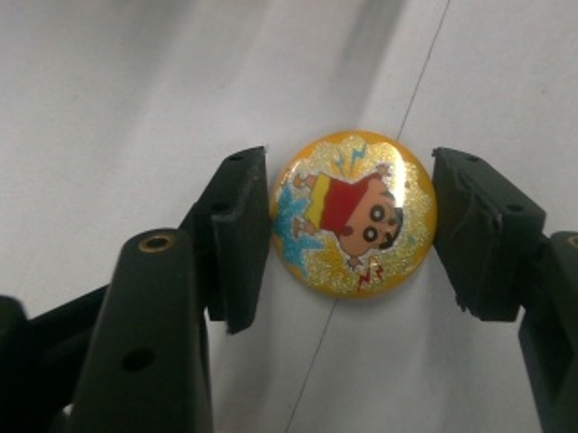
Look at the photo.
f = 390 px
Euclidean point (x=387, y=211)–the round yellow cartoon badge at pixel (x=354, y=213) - 0.9 cm
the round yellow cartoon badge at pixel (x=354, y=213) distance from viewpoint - 10.2 cm
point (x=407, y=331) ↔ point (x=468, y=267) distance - 3.3 cm
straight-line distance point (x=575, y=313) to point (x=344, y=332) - 6.1 cm
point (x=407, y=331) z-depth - 10.5 cm
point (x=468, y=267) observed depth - 7.9 cm
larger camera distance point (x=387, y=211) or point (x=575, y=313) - Point (x=387, y=211)
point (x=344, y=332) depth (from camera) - 10.5 cm
